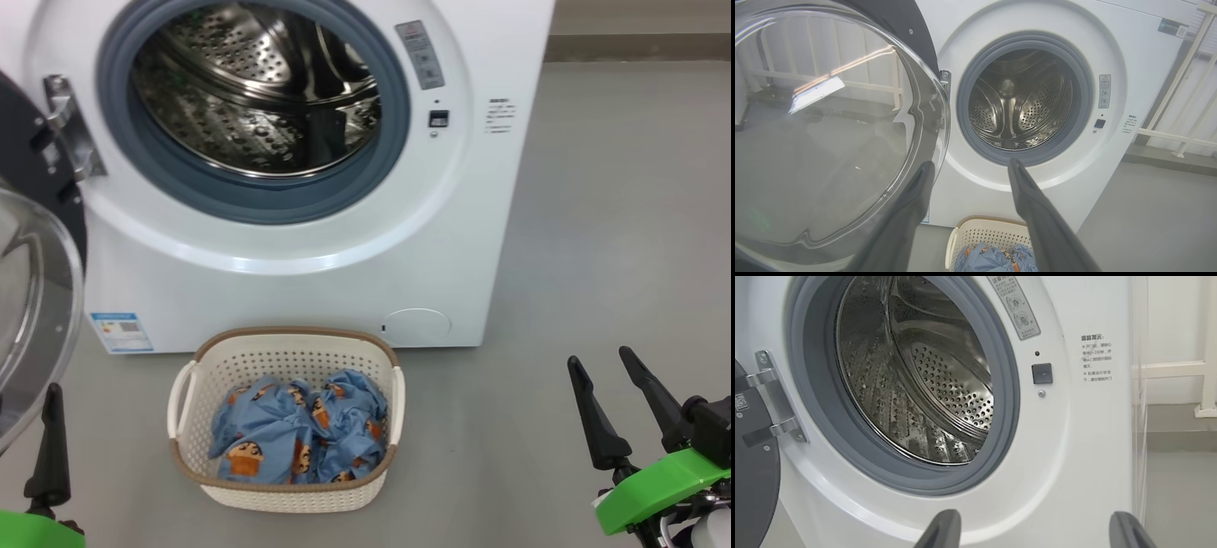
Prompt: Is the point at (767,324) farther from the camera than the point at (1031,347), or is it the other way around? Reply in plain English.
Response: In this photo, of the point at (767,324) and the point at (1031,347), the more distant one is the point at (767,324).

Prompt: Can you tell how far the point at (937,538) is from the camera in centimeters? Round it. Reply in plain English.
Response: The distance from the camera to the point at (937,538) is 9 centimeters.

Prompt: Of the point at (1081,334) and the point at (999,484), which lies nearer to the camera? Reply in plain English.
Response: Of the point at (999,484) and the point at (1081,334), the one nearer the lens is the point at (1081,334).

